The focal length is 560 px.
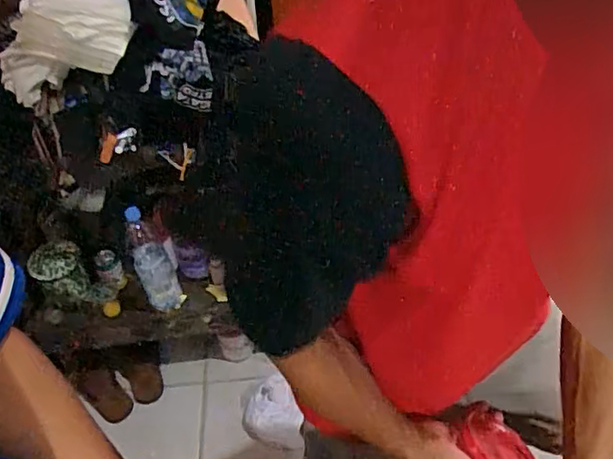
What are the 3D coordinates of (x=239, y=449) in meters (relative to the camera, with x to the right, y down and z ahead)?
(-0.175, 0.576, 1.489)

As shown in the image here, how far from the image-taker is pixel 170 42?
3.823ft

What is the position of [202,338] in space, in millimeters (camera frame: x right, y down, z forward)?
(-295, 308, 1595)

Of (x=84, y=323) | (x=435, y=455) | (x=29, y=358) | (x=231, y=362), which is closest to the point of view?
(x=29, y=358)

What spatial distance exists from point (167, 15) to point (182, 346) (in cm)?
92.4

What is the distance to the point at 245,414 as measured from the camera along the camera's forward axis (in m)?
1.520

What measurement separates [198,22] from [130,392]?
3.347 feet

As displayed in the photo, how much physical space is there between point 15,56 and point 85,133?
0.201 m

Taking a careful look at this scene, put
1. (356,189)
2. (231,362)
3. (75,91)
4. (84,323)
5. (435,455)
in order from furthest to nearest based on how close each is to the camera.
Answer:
(231,362) → (84,323) → (356,189) → (75,91) → (435,455)

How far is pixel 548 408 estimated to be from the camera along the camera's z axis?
84.5cm

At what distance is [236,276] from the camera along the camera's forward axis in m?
1.480

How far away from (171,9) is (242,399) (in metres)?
1.007

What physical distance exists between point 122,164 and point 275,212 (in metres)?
0.372

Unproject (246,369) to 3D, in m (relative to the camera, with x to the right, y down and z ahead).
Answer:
(-0.168, 0.395, 1.594)

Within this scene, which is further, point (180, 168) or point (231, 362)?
point (231, 362)

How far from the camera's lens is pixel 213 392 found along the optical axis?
62.51 inches

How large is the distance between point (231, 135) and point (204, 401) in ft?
2.627

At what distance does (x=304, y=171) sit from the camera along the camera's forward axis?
4.241 ft

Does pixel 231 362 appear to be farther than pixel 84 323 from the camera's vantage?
Yes

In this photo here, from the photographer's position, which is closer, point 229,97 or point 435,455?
point 435,455

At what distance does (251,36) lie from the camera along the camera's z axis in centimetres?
128.4

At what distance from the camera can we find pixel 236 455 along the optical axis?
1.481m

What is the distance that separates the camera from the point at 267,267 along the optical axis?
4.784ft
